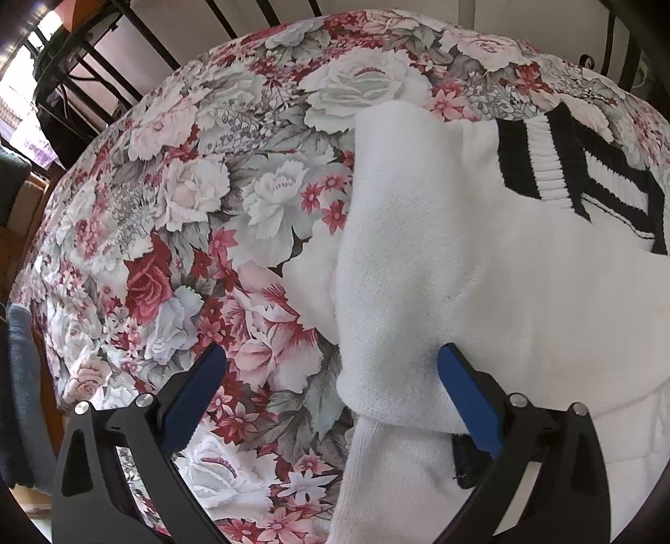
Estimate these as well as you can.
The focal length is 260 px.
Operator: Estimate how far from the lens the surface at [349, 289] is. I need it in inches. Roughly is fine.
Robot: Maybe 5 inches.
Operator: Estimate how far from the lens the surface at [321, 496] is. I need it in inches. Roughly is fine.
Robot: Maybe 4 inches.
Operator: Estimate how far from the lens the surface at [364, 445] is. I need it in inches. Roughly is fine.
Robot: Maybe 4 inches.
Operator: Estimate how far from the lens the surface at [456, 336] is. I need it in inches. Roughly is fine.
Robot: Maybe 4 inches.
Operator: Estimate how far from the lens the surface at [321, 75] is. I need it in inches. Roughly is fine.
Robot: Maybe 7 inches.
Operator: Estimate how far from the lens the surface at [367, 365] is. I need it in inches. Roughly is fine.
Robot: Maybe 4 inches.
